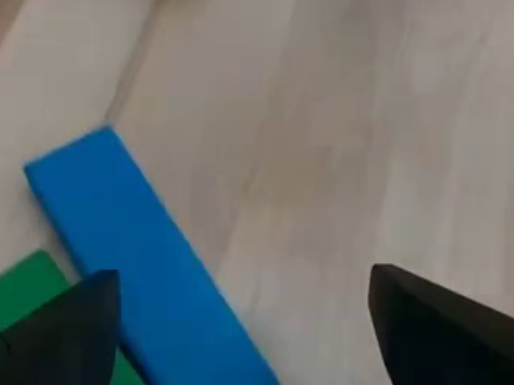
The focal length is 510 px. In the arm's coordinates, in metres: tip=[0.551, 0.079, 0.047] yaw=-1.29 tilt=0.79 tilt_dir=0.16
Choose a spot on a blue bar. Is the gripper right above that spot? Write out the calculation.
Blue bar: pixel (151, 303)
Spot straight below the gripper: (219, 314)
Offset right in the picture ≈ -0.019 m
Offset up in the picture ≈ 0.002 m
Picture right, in the arm's axes = (cos(yaw), sin(yaw)) = (cos(-1.29), sin(-1.29)) = (0.277, -0.961)
Picture up, in the arm's axes = (-sin(yaw), cos(yaw)) = (0.961, 0.277)
Move = offset right × picture right + offset up × picture up = -0.019 × (0.277, -0.961) + 0.002 × (0.961, 0.277) = (-0.003, 0.019) m
Target = tip + move = (0.551, 0.079) + (-0.003, 0.019) = (0.548, 0.098) m
Length of the move = √((-0.003)² + 0.019²) = 0.019 m
Lined up (within 0.02 m)? 0.019 < 0.02, so yes
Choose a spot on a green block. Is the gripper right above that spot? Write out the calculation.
Green block: pixel (17, 296)
Spot straight below the gripper: (219, 314)
Offset right in the picture ≈ -0.055 m
Offset up in the picture ≈ 0.004 m
Picture right, in the arm's axes = (cos(yaw), sin(yaw)) = (cos(-1.29), sin(-1.29)) = (0.277, -0.961)
Picture up, in the arm's axes = (-sin(yaw), cos(yaw)) = (0.961, 0.277)
Move = offset right × picture right + offset up × picture up = -0.055 × (0.277, -0.961) + 0.004 × (0.961, 0.277) = (-0.011, 0.054) m
Target = tip + move = (0.551, 0.079) + (-0.011, 0.054) = (0.540, 0.133) m
Length of the move = √((-0.011)² + 0.054²) = 0.055 m
Lined up (within 0.02 m)? 0.055 ≥ 0.02, so no
